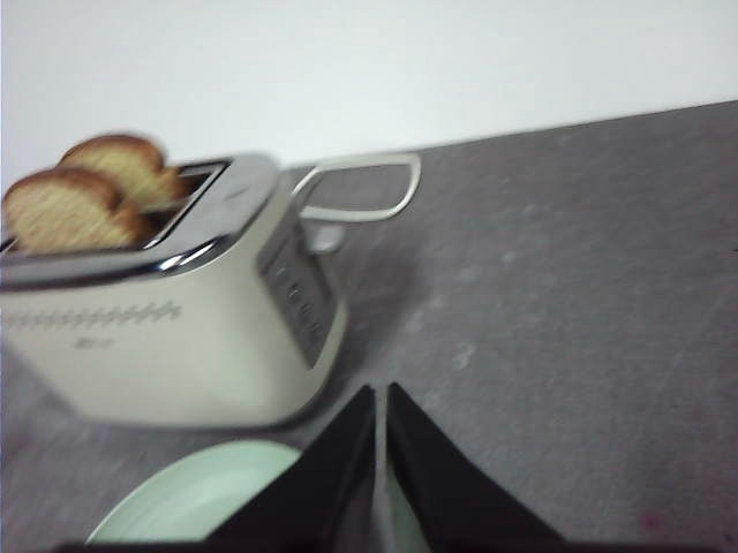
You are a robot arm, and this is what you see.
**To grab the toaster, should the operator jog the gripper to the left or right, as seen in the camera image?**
left

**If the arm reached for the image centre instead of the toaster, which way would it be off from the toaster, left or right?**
right

